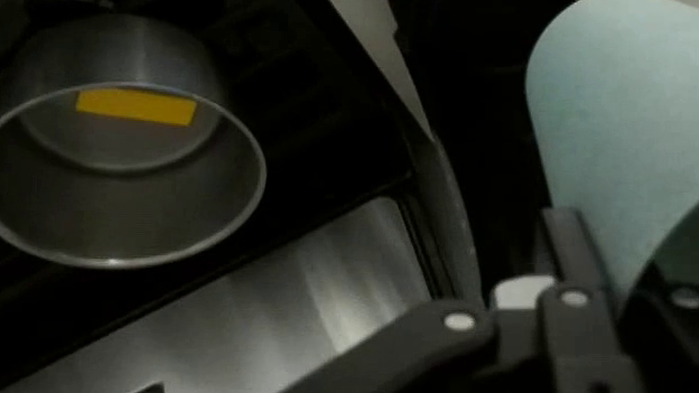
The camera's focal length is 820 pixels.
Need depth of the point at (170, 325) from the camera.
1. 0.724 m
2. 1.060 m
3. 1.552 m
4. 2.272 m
1. 0.724 m

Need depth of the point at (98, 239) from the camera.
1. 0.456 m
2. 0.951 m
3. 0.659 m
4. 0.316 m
3. 0.659 m

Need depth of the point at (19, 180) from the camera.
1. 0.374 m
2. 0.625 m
2. 0.625 m

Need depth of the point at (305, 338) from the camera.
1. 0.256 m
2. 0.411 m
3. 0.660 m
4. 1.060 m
3. 0.660 m

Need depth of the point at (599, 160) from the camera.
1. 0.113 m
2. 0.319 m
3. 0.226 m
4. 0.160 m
4. 0.160 m

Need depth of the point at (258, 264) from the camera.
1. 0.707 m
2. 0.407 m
1. 0.707 m

